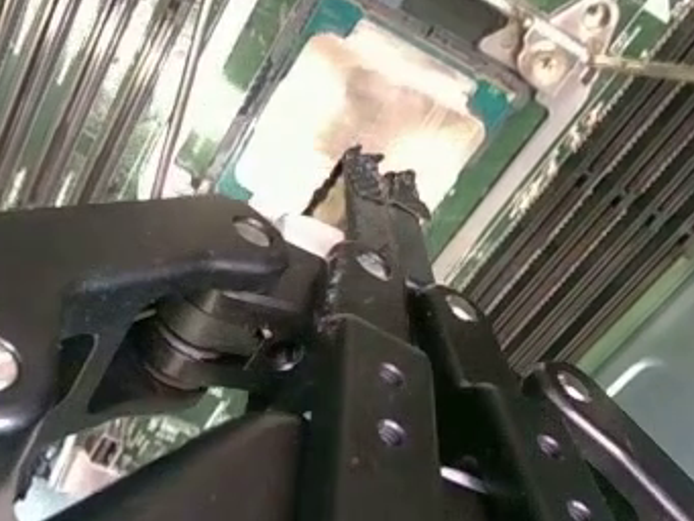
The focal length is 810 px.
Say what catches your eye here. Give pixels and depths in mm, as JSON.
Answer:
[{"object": "cpu", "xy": [365, 104], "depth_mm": 166}]

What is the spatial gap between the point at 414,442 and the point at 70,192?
0.12 m

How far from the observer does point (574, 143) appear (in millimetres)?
179

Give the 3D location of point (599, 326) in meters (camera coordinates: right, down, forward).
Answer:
(0.064, 0.017, 0.207)

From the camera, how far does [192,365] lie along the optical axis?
108mm

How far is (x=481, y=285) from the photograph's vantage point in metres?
0.20

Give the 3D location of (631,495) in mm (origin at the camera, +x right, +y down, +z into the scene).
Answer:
(37, 31, 106)

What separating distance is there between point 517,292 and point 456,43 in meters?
0.07

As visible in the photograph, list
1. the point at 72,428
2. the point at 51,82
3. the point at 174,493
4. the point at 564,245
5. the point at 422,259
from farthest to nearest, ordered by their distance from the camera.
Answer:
the point at 564,245 → the point at 51,82 → the point at 422,259 → the point at 72,428 → the point at 174,493

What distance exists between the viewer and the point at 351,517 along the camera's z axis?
68 mm

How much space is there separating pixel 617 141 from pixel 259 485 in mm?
131

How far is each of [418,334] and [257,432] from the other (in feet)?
0.15

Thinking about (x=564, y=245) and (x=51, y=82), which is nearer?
(x=51, y=82)

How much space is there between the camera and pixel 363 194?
0.486 feet

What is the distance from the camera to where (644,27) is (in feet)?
0.54

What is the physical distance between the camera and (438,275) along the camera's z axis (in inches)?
7.75

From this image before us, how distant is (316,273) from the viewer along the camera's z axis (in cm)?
12.2

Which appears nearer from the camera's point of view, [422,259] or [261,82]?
[422,259]
